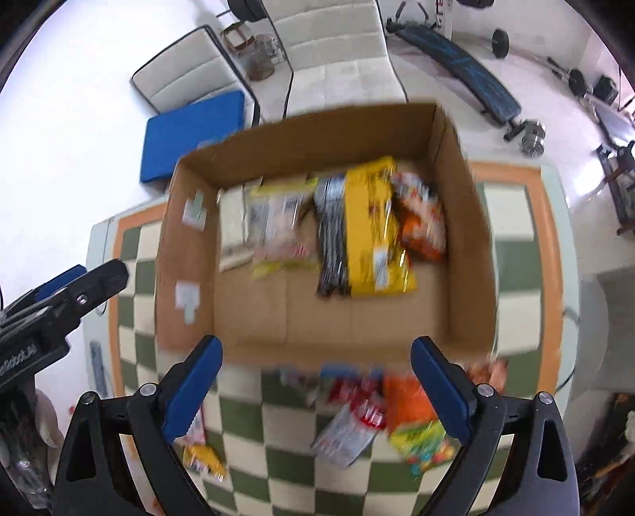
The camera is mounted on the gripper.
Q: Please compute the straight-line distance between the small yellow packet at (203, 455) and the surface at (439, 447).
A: Approx. 372 millimeters
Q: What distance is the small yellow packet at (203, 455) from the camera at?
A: Approx. 295 millimeters
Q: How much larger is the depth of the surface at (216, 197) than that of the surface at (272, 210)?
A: Approx. 67 millimeters
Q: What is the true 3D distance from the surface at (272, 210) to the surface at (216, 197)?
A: Approx. 132 millimeters
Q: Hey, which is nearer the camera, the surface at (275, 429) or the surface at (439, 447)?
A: The surface at (439, 447)
